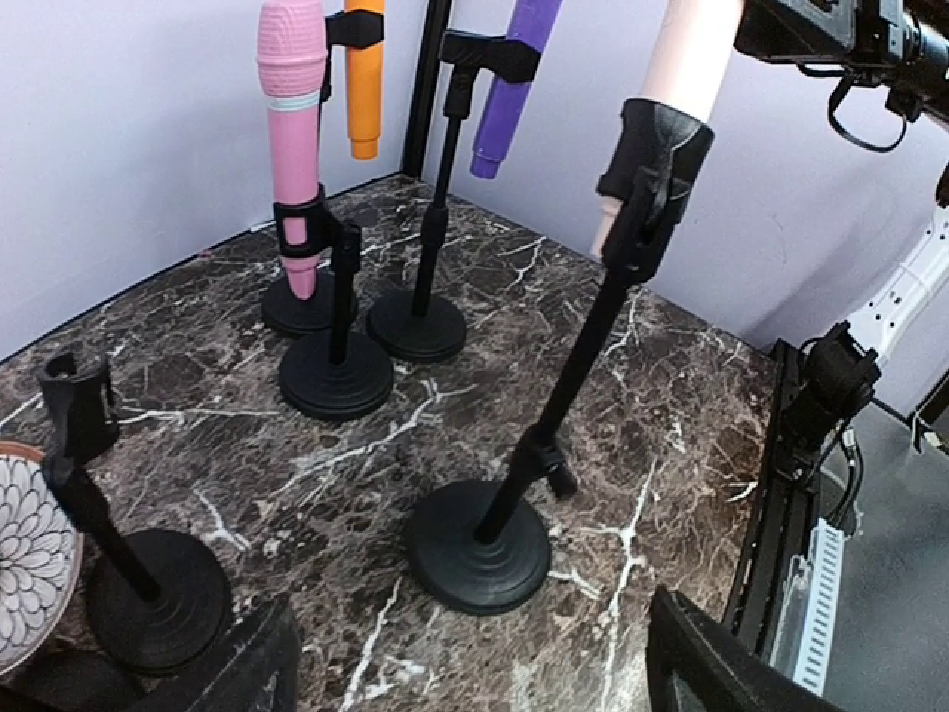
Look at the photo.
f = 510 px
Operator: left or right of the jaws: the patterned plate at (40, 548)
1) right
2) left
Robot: 2) left
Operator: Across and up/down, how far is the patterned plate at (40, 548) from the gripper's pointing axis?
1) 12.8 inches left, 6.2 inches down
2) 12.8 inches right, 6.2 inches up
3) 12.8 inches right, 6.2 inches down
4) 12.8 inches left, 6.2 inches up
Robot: 1) 12.8 inches left, 6.2 inches down
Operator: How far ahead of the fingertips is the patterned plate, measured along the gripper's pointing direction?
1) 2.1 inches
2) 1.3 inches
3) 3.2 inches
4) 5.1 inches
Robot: 4) 5.1 inches
